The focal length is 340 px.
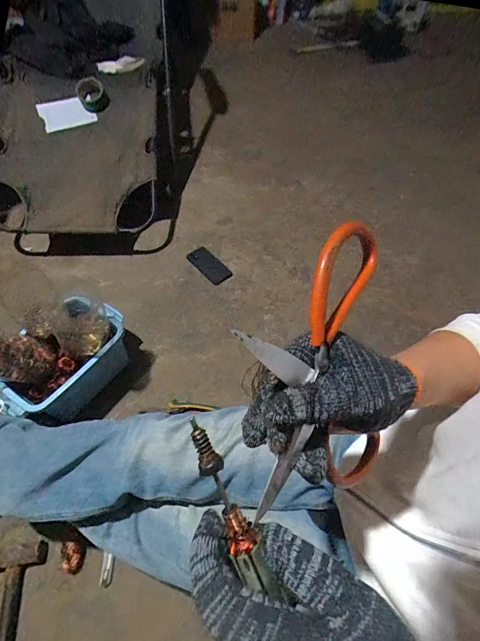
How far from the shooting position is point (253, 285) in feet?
3.438

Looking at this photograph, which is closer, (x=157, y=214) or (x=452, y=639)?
(x=452, y=639)

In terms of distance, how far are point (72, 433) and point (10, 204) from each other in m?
0.726

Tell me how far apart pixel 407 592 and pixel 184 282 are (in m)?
0.877

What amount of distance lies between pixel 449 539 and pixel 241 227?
1.032 m

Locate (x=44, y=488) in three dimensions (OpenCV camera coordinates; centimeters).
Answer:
(-32.7, 28.0, 56.5)

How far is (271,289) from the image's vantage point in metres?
1.049

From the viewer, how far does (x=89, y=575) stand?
0.653 meters

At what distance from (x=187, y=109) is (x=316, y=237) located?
72.4cm

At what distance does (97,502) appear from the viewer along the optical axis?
51.3 cm

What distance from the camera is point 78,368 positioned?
29.99 inches

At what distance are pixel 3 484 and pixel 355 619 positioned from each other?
0.630 metres

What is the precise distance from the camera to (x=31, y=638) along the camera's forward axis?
60.3 cm

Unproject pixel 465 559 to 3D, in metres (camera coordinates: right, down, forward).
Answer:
(0.165, 0.175, 0.247)

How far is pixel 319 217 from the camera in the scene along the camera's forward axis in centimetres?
124.9

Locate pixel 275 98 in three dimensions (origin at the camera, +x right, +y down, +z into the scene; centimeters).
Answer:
(12.6, -78.4, 119.3)

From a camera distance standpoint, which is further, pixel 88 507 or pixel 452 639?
pixel 88 507

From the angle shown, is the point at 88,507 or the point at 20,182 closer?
the point at 88,507

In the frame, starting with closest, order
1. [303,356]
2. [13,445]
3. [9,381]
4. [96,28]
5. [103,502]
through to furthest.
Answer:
[303,356] < [103,502] < [13,445] < [9,381] < [96,28]

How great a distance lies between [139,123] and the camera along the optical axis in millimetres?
974

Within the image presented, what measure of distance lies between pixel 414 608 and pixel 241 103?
137.4cm

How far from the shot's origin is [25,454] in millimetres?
582

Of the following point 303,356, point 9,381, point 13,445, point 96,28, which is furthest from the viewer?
point 96,28
